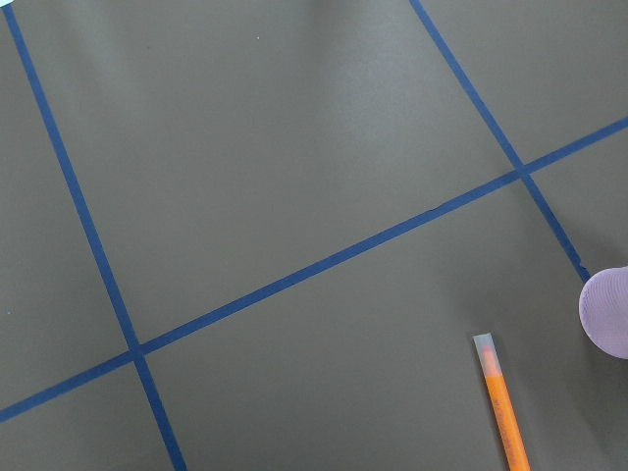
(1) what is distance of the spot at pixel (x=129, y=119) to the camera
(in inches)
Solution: About 18.0 inches
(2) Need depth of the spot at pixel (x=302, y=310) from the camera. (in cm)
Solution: About 41.7 centimetres
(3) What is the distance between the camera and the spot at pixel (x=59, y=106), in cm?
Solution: About 45.9 centimetres
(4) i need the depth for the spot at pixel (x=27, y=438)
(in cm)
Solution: About 39.2 centimetres
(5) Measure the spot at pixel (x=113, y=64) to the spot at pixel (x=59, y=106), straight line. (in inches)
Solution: About 2.7 inches
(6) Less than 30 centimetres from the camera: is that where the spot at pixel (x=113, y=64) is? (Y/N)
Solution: N
